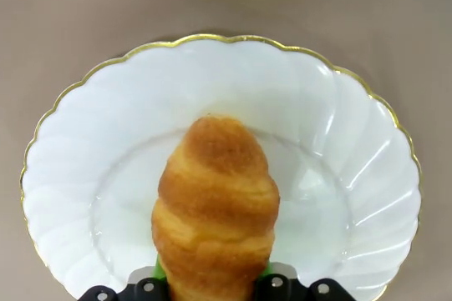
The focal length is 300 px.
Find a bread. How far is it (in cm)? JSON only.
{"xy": [215, 195], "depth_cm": 10.2}
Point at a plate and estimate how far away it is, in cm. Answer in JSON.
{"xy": [90, 145], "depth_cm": 12.8}
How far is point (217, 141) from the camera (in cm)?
10.2
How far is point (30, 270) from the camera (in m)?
0.203
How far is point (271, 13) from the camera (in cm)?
10.4
